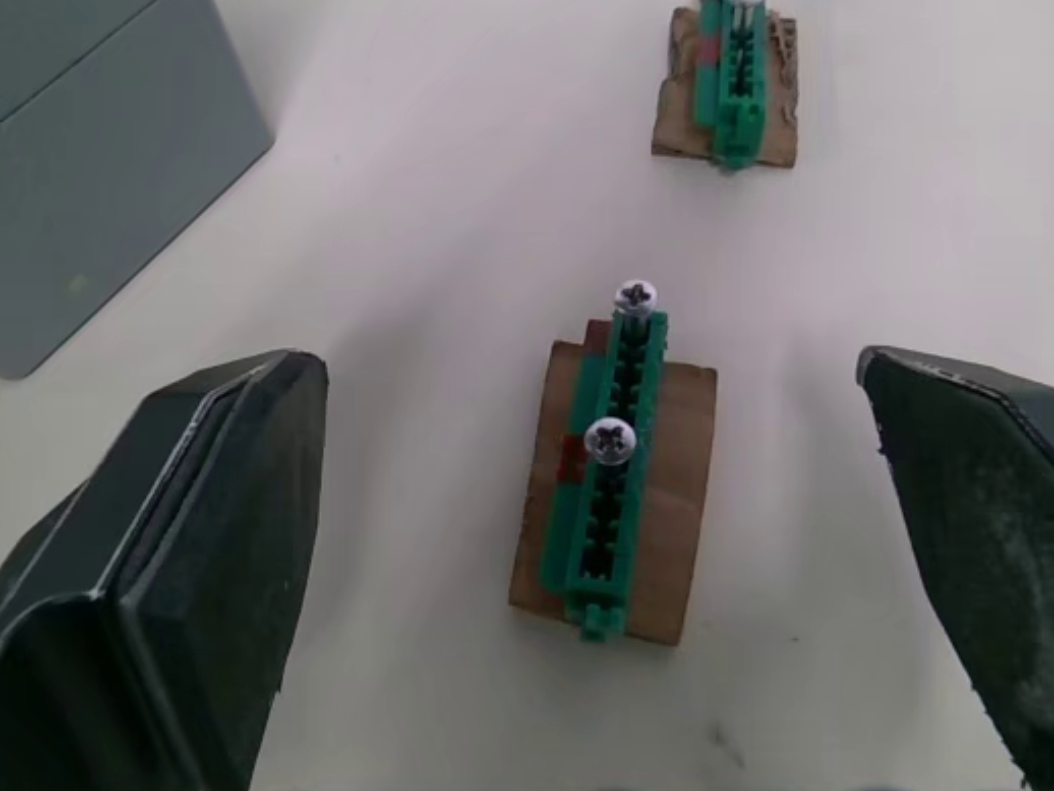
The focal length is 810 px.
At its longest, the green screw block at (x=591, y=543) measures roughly 40 mm.
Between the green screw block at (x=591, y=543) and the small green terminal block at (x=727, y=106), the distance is 82 mm.
